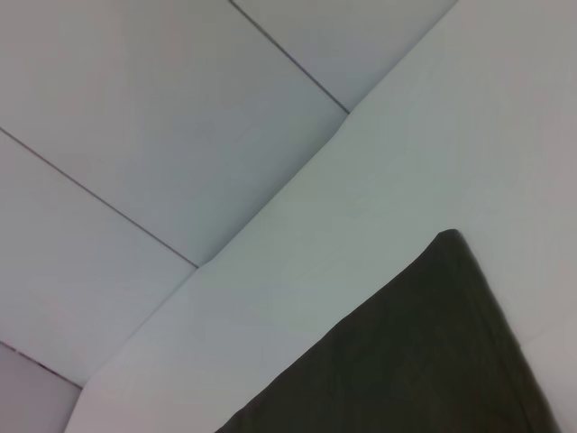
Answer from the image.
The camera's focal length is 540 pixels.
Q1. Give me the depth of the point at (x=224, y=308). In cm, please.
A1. Roughly 78.0 centimeters.

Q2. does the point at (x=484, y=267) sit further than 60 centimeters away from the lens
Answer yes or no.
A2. no

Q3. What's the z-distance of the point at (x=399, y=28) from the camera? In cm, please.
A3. Roughly 80.9 centimeters.

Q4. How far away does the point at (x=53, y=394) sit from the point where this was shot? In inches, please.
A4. Depth: 42.4 inches.

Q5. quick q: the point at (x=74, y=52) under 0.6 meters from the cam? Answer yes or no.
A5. no

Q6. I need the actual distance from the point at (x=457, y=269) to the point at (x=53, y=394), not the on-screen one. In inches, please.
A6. I'd say 36.8 inches.

